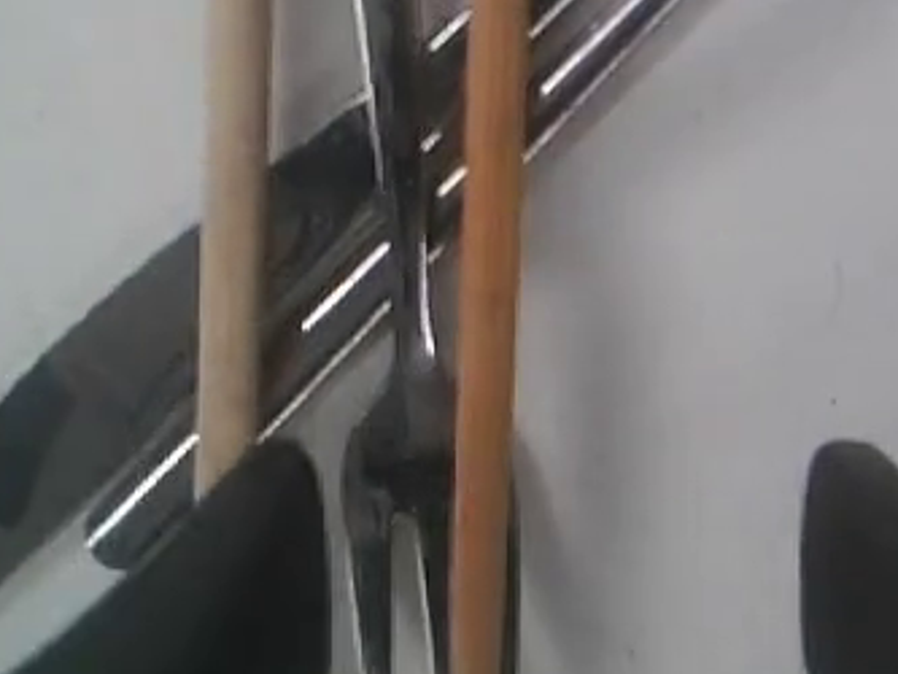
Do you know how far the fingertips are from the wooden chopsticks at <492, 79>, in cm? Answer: 6.6
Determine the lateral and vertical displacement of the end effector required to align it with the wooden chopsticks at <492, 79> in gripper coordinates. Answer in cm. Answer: left by 0.7, then up by 3.7
